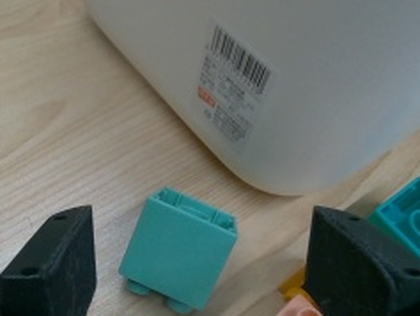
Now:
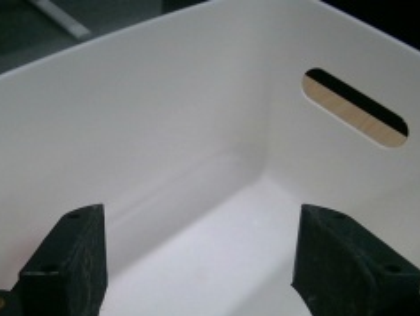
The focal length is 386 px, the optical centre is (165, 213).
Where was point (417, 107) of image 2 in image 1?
out of view
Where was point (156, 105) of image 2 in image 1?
out of view
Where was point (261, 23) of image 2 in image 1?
out of view
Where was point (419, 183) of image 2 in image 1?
out of view
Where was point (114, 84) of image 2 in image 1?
out of view
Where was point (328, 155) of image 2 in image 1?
out of view
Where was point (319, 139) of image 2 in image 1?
out of view
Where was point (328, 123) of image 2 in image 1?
out of view
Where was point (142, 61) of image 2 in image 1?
out of view
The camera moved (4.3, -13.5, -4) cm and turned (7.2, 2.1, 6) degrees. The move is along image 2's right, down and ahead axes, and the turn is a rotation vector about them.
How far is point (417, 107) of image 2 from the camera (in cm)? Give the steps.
Match in image 1: out of view, so can't triangulate
Estimated depth ≈ 23.3 cm
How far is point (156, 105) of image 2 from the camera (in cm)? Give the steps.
Match in image 1: out of view, so can't triangulate
Estimated depth ≈ 25.5 cm
